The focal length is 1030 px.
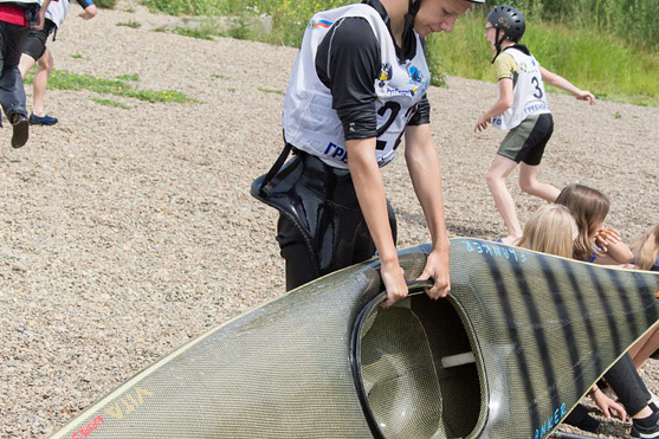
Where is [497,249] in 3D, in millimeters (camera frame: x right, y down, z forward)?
(667, 117, 4067)

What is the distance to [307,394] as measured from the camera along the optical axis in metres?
3.37

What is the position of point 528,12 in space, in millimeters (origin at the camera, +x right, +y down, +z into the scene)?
(4751, -4956, 24480)

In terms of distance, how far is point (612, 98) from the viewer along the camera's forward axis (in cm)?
1932

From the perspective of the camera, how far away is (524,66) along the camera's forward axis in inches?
311

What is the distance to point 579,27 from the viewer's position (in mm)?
23390

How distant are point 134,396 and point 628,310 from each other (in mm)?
2203

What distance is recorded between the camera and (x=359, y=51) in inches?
129

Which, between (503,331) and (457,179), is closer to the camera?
(503,331)

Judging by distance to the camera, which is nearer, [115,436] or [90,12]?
[115,436]

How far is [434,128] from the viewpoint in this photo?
13054mm

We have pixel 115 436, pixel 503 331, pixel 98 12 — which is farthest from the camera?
pixel 98 12

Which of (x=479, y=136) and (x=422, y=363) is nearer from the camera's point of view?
(x=422, y=363)

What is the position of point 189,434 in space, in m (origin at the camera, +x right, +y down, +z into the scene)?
(-0.42, 0.66, 3.20)

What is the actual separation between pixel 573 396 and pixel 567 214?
1081mm

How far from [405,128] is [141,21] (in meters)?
14.1

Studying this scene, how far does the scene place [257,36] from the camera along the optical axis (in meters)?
17.4

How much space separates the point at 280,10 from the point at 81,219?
11471 mm

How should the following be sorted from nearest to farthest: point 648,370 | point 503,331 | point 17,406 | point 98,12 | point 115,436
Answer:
point 115,436, point 503,331, point 17,406, point 648,370, point 98,12

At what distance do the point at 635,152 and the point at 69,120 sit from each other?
7032mm

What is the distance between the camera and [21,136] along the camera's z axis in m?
8.25

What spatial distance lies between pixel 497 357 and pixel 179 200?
4869 mm

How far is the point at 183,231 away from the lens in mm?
7702
